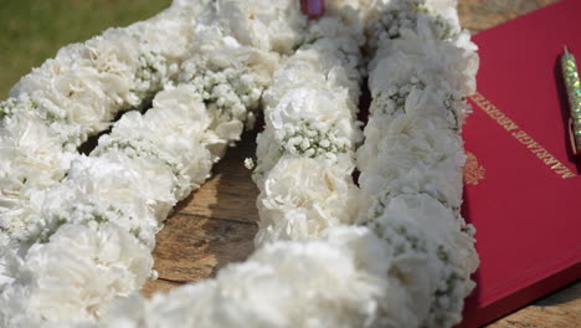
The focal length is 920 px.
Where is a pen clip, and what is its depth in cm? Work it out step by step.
Position in the image: (572, 138)
Edges: (569, 118), (576, 154)
Span in pixels = √((576 - 569)² + (154 - 118)²) = 37 px
True span ≈ 3.3 cm
Depth = focal length × true span / span in pixels = 920 × 3.3 / 37 = 82.1 cm
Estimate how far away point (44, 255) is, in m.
0.692
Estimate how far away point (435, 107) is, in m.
0.781
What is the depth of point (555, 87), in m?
0.901
